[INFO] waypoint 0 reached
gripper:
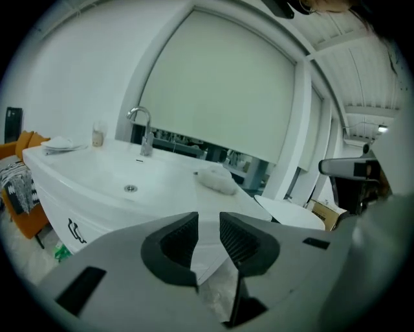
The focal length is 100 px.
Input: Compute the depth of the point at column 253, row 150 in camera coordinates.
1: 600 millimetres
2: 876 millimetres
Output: 2
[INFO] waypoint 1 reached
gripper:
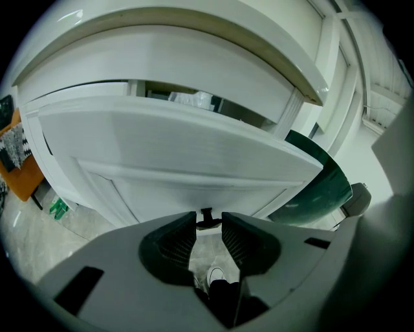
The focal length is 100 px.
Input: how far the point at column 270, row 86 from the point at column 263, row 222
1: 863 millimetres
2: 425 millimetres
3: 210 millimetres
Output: 3
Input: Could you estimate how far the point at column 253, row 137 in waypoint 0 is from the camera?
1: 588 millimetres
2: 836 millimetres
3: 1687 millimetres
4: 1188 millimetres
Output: 2
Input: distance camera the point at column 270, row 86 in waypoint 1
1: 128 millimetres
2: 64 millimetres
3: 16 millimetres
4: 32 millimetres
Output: 1
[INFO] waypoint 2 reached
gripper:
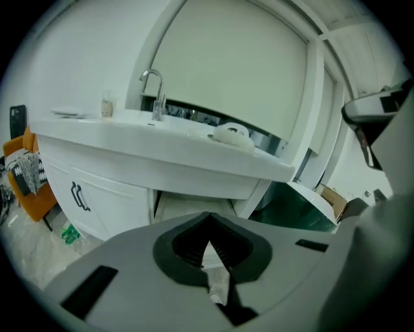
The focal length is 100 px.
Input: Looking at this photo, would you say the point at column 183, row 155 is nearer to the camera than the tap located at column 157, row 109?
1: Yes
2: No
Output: 1
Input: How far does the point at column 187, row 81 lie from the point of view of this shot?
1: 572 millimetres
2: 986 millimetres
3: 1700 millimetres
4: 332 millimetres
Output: 1
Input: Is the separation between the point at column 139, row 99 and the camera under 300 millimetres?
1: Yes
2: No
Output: 2
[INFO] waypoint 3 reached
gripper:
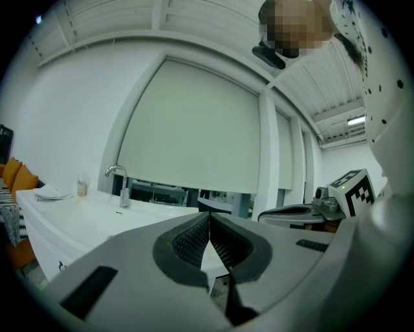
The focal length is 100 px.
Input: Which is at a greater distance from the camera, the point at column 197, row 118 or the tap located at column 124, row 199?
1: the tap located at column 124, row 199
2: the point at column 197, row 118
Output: 2
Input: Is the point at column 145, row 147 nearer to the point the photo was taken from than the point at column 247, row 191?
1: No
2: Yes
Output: 2
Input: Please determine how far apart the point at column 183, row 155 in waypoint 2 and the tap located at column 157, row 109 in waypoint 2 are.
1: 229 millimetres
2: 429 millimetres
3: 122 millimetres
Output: 2
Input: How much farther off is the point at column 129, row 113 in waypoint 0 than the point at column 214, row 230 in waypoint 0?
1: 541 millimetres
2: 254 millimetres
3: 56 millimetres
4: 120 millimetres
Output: 4
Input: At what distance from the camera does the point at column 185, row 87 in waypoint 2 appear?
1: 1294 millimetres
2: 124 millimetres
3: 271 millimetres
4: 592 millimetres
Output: 4
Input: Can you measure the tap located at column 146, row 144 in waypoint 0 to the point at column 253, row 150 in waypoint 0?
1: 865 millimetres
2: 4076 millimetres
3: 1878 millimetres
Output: 1
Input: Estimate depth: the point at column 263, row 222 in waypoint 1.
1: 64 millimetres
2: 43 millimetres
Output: 1
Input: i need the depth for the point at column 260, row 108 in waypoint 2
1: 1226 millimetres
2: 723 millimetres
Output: 2
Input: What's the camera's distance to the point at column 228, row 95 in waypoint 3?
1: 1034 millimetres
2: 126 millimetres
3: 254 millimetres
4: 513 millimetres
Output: 1
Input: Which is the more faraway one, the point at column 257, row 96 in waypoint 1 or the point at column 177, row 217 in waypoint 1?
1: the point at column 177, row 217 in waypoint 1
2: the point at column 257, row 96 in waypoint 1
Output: 2
